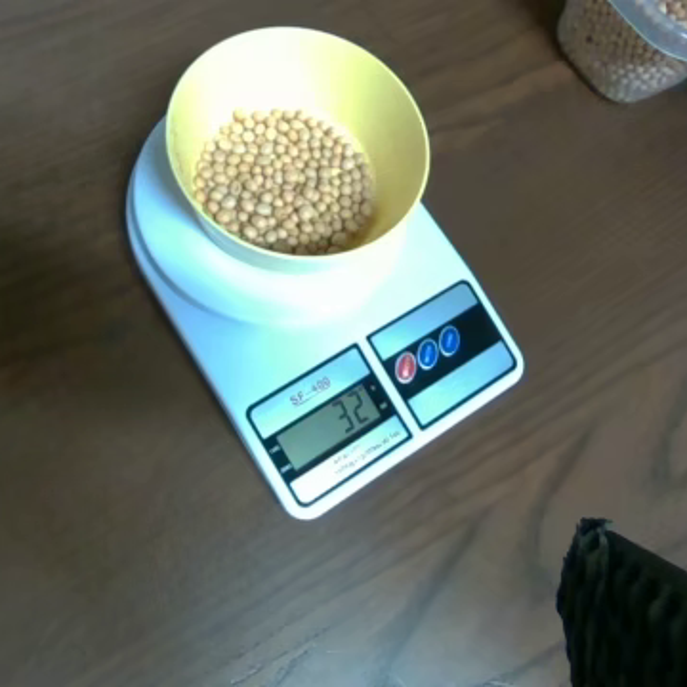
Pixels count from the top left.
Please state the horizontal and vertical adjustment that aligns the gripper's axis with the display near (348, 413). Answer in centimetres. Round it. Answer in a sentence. The sideways and vertical offset from the gripper's axis to the display near (348, 413) is 4 centimetres to the right and 9 centimetres down.
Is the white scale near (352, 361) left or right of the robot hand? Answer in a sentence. The white scale near (352, 361) is positioned to the gripper's right.
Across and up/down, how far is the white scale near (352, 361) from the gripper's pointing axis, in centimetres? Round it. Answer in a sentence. The in-plane displacement from the gripper axis to the white scale near (352, 361) amounts to 4 centimetres to the right and 7 centimetres down.
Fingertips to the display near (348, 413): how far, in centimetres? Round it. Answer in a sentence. The straight-line distance between the gripper tips and the display near (348, 413) is 22 centimetres.
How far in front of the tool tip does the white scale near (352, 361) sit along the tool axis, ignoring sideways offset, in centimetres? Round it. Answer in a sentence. The white scale near (352, 361) lies ahead of the gripper tips, along the gripper axis, by 21 centimetres.
